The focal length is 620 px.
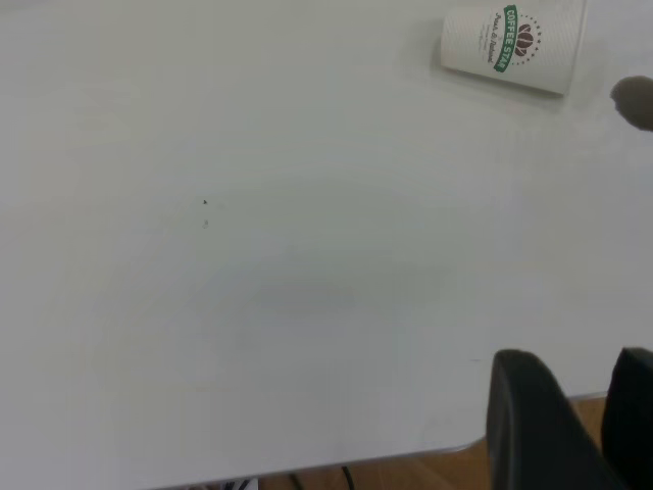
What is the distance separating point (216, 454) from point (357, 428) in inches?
4.16

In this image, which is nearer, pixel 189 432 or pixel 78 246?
pixel 189 432

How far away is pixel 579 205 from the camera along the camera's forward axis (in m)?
0.54

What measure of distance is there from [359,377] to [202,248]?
0.571 feet

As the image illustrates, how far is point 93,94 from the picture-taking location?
2.006 ft

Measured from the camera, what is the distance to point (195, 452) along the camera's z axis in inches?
18.31

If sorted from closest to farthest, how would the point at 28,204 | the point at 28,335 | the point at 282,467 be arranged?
the point at 282,467, the point at 28,335, the point at 28,204

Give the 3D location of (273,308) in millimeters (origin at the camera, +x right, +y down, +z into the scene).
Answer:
(-49, 46, 510)

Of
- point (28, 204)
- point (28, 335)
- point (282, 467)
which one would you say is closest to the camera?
point (282, 467)

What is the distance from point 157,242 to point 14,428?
0.18 metres

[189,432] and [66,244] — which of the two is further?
[66,244]

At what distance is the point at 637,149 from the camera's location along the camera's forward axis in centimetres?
55.9

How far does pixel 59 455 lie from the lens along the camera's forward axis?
1.536 feet

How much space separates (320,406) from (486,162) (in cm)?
26.0

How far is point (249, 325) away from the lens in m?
0.51

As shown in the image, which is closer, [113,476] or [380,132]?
[113,476]

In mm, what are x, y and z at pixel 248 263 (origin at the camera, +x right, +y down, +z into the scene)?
(-72, 10, 528)

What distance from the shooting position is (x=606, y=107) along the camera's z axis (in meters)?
0.58

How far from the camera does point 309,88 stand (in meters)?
0.60

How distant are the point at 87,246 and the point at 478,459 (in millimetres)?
362

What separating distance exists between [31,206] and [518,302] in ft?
1.41

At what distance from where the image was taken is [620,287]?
1.657 ft

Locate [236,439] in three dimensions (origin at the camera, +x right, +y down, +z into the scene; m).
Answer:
(-0.072, 0.140, 0.468)
